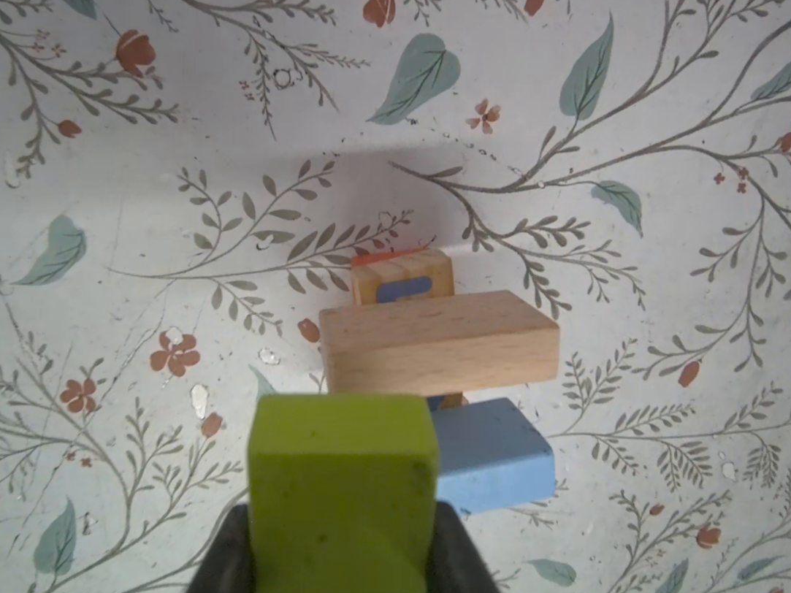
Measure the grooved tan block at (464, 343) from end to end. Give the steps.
Real size: about 6.0 cm
Edges: (324, 357), (558, 334)
Size in the image = sqrt((558 - 324)^2 + (357 - 334)^2) = 235 px
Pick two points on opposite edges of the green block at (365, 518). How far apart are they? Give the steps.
Real size: about 2.9 cm
Edges: (249, 522), (433, 517)
Size in the image = sqrt((433 - 249)^2 + (522 - 517)^2) = 184 px
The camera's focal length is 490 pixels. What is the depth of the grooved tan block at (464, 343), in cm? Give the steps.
Distance = focal length * real size / size in the image = 490 * 6.0 / 235 = 12.5 cm
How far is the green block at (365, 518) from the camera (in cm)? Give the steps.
Distance = focal length * real size / size in the image = 490 * 2.9 / 184 = 7.7 cm
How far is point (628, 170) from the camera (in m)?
0.180
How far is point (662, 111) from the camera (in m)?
0.177
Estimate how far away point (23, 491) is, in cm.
17.9
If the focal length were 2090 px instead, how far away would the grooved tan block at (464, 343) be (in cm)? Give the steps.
Distance = focal length * real size / size in the image = 2090 * 6.0 / 235 = 53.4 cm
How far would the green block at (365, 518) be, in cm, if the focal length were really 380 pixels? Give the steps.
Distance = focal length * real size / size in the image = 380 * 2.9 / 184 = 6.0 cm
